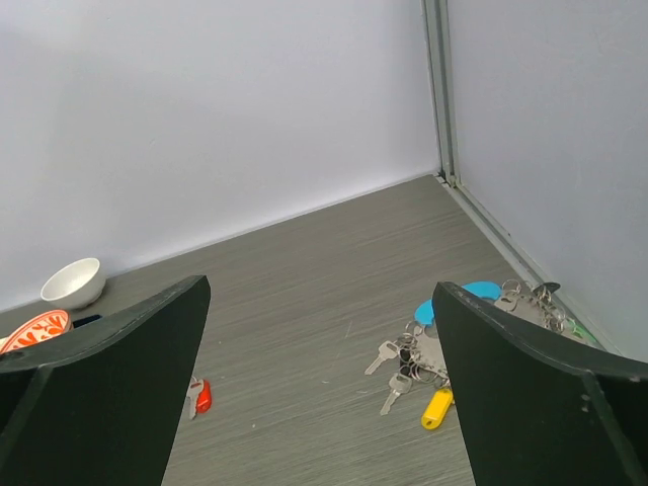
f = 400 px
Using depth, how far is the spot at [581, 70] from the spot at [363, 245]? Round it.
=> 37cm
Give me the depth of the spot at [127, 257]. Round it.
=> 80cm
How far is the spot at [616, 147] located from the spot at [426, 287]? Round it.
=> 27cm
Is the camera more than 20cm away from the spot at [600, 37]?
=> yep
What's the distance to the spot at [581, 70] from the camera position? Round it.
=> 36cm
